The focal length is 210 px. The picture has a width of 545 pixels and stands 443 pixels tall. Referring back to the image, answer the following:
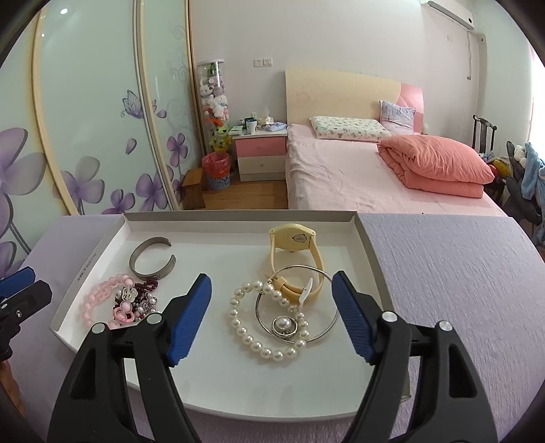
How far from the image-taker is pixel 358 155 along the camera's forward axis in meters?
1.263

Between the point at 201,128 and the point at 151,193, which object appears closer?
the point at 151,193

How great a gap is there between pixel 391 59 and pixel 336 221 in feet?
7.611

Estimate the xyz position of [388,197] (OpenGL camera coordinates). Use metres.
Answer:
(0.551, 0.109, -0.878)

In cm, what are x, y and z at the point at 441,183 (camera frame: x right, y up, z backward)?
(91.7, 20.3, -85.0)

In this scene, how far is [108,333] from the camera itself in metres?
0.057

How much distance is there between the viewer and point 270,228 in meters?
0.253

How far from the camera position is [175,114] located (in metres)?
1.431

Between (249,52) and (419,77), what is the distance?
1821mm

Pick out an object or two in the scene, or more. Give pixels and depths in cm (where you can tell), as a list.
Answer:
- pearl ring (284, 325)
- pink bead bracelet (94, 300)
- thin silver bangle (327, 283)
- silver cuff (152, 262): 22.7 cm
- pink bed (358, 170): 109.1 cm
- pearl bracelet (252, 344)

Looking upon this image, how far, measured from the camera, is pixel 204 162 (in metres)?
1.751

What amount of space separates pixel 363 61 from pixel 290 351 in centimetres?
231.0

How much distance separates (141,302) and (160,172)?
1407 millimetres

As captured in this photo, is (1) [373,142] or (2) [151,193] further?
(1) [373,142]

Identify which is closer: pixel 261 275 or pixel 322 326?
pixel 322 326

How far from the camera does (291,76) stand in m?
1.594

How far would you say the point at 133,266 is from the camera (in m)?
0.216

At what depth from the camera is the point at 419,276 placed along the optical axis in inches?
7.54
